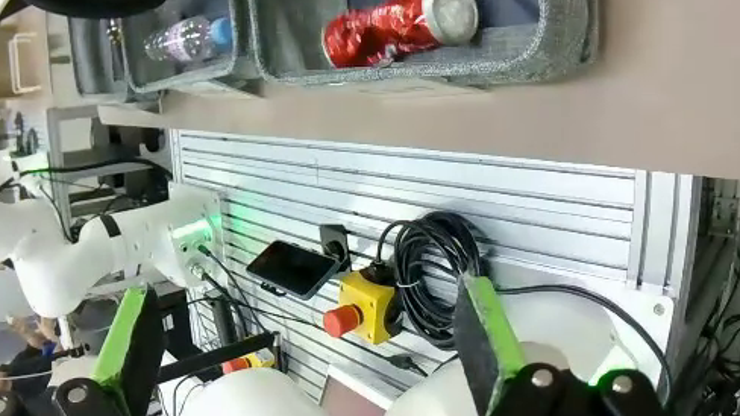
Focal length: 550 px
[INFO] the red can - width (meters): 0.042
